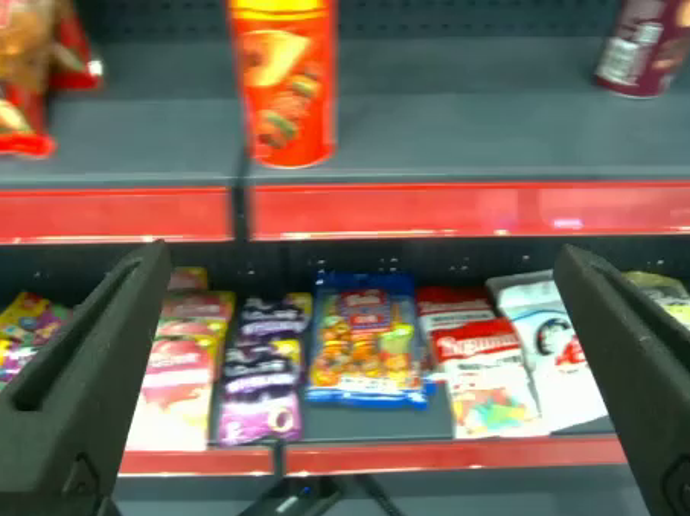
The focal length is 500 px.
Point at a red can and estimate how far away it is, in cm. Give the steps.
Location: (284, 76)
Opposite edges: (239, 83), (335, 83)
Apparent size = 335 - 239 = 96 px
Real size ~ 6.6 cm
Distance = focal length * real size / apparent size = 500 * 6.6 / 96 = 34.4 cm
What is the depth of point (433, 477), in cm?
102.5
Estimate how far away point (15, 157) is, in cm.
38.9
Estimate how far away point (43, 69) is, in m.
0.439
